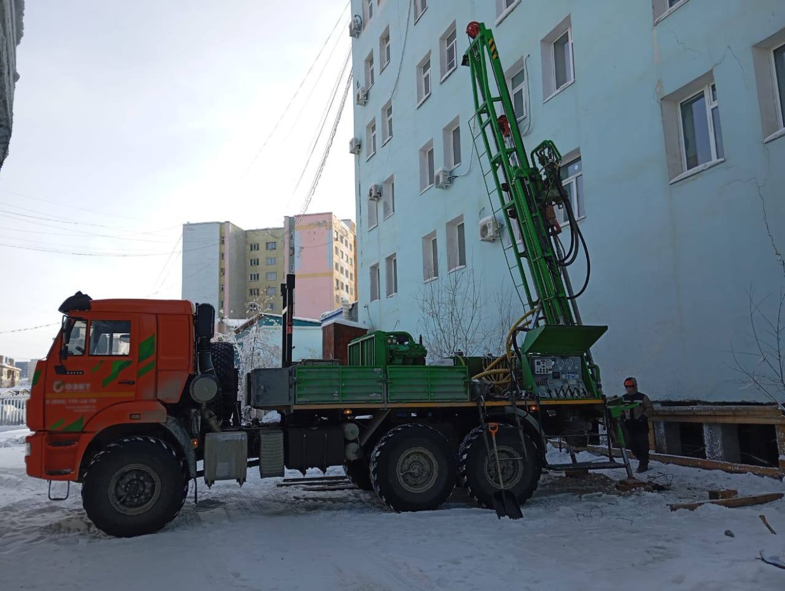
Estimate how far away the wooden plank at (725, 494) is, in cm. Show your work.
Edges: (708, 495), (738, 493)
Physical size ~ 37.2 cm
Size in the image = sqrt((738 - 708)**2 + (495 - 493)**2) = 30 px
Focal length ~ 620 px
Distance from the camera = focal length * physical size / size in the image = 620 * 37.2 / 30 = 768.8 cm
